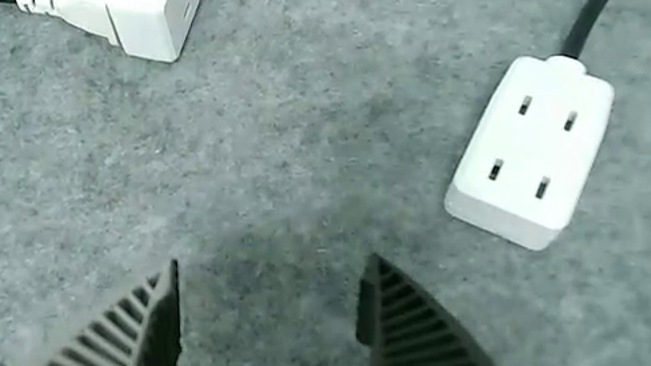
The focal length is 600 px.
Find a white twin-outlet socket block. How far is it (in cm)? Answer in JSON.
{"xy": [531, 152], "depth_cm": 15.9}
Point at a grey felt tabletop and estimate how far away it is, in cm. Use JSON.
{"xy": [324, 52], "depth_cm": 20.9}
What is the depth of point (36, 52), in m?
0.232
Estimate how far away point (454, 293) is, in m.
0.167
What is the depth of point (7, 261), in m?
0.195
